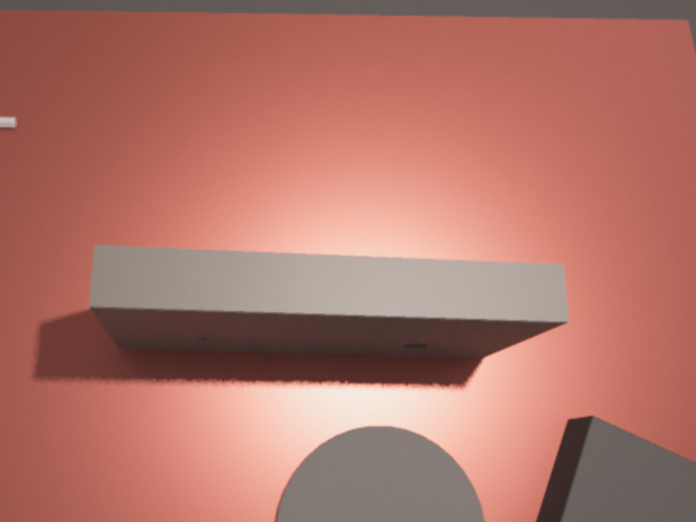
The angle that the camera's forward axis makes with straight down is 19 degrees.
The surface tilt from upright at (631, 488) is 90 degrees.
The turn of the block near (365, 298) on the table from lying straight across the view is 0 degrees.
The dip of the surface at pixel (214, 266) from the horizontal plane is 0 degrees.
